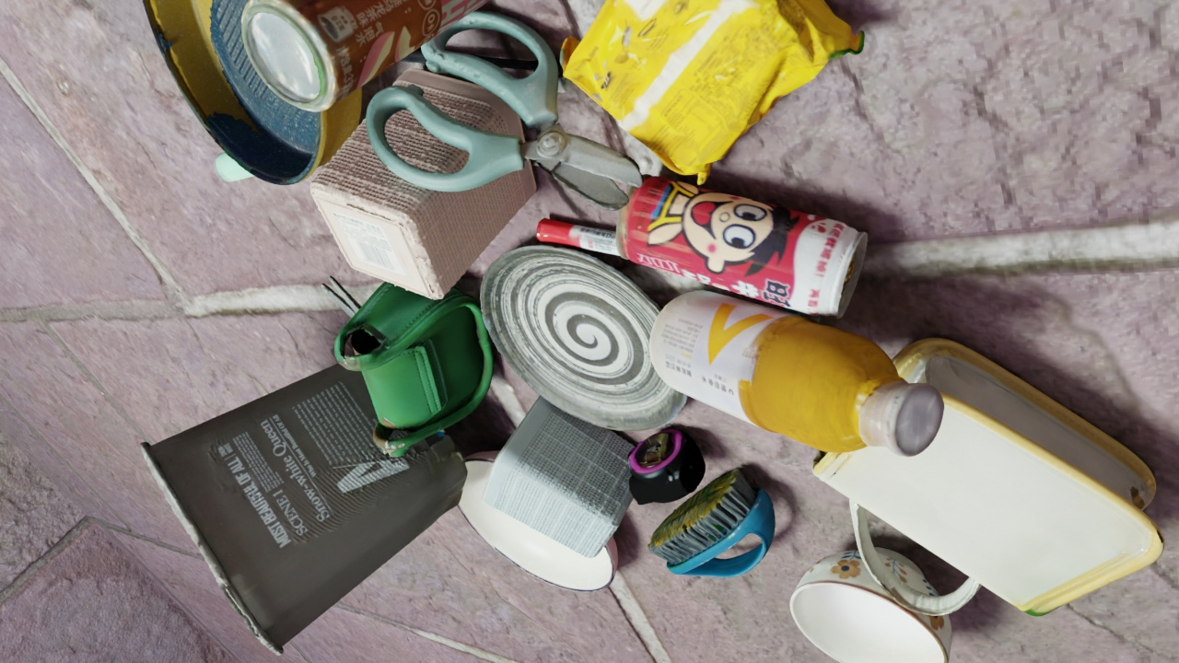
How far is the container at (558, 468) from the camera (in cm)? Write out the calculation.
Opposite edges: (506, 443), (628, 508)
Real span across the line of sight ≈ 11.8 cm
Span in the image = sqrt((628 - 506)^2 + (508 - 443)^2) = 138 px
Focal length ≈ 850 px
Distance = focal length * real span / span in the image = 850 * 11.8 / 138 = 72.7 cm
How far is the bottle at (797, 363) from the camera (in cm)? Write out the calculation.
Opposite edges: (654, 322), (938, 430)
Real span across the line of sight ≈ 17.2 cm
Span in the image = sqrt((938 - 654)^2 + (430 - 322)^2) = 304 px
Distance = focal length * real span / span in the image = 850 * 17.2 / 304 = 48.1 cm
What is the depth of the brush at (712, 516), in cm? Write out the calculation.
Opposite edges: (674, 573), (760, 488)
Real span across the line of sight ≈ 9.9 cm
Span in the image = sqrt((760 - 674)^2 + (573 - 488)^2) = 121 px
Distance = focal length * real span / span in the image = 850 * 9.9 / 121 = 69.5 cm
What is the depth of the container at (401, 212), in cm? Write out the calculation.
Opposite edges: (497, 97), (351, 268)
Real span across the line of sight ≈ 14.2 cm
Span in the image = sqrt((497 - 351)^2 + (268 - 97)^2) = 225 px
Distance = focal length * real span / span in the image = 850 * 14.2 / 225 = 53.6 cm
